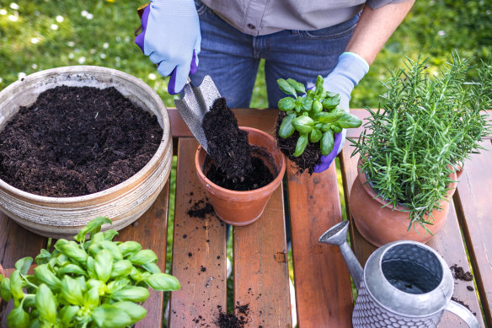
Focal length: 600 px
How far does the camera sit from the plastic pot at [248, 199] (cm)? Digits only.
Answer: 89.2
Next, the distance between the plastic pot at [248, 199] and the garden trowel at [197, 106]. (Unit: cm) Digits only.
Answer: 17.9
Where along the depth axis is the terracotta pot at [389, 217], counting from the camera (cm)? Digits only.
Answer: 87.7
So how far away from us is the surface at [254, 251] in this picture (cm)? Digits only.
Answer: 94.6
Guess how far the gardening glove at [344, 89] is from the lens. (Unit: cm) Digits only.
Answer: 99.3
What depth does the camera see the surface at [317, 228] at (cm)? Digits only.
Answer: 97.2
